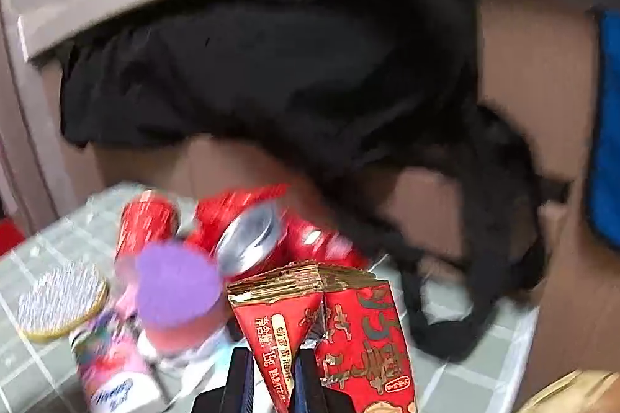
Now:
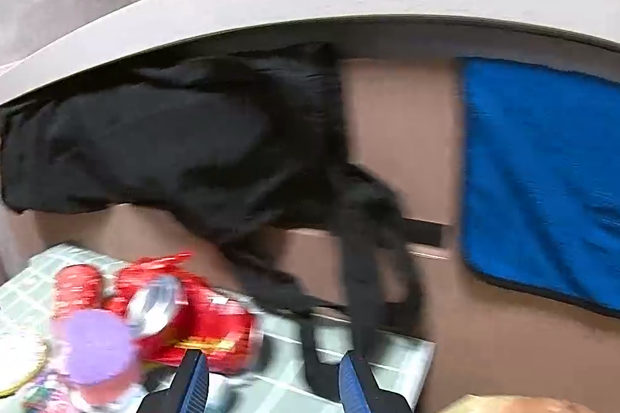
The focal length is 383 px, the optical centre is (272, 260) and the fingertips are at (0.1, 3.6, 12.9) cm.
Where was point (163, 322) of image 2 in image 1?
[254, 261]
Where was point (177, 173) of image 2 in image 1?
[282, 97]
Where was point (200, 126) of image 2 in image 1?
[313, 47]
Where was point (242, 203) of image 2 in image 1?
[355, 135]
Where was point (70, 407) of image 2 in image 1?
[134, 353]
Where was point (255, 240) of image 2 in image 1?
[359, 182]
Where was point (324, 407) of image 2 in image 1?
[434, 369]
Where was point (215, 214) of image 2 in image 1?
[321, 148]
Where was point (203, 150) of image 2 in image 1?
[316, 73]
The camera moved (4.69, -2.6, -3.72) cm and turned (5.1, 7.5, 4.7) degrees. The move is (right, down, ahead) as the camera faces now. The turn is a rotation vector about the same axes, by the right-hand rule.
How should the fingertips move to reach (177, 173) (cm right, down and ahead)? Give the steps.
Same point in image 1: (282, 97)
Lens distortion: too large to triangulate
Depth: about 34.0 cm
Right of the camera: about -8.8 cm
Down from the camera: about -8.0 cm
Offset = (right, down, depth) - fingertips = (-8.8, -8.0, 34.0) - (0.1, 3.6, 12.9) = (-8.9, -11.6, 21.1) cm
If I closed now, would that point be between the fingertips? no
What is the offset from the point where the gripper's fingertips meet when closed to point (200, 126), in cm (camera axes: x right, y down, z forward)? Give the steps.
Same point in image 1: (313, 47)
Lens distortion: too large to triangulate
Depth: about 31.8 cm
Right of the camera: about -6.4 cm
Down from the camera: about -11.8 cm
Offset = (right, down, depth) - fingertips = (-6.4, -11.8, 31.8) - (0.1, 3.6, 12.9) = (-6.5, -15.4, 18.9) cm
If I closed now, would that point be between the fingertips? no
